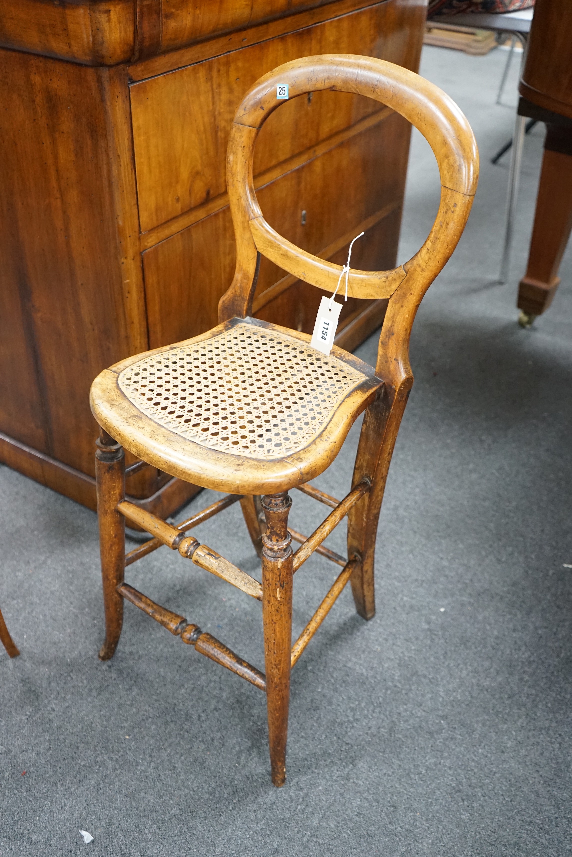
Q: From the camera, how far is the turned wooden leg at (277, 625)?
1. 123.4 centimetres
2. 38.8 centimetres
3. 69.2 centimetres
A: 1
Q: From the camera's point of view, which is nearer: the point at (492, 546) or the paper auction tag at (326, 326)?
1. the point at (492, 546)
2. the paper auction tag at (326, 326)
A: 2
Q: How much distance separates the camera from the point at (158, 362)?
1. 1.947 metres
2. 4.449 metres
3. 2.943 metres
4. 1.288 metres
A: 4
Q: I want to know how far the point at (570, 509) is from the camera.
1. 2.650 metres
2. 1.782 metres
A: 2
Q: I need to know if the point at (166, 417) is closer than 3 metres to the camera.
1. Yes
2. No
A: 1
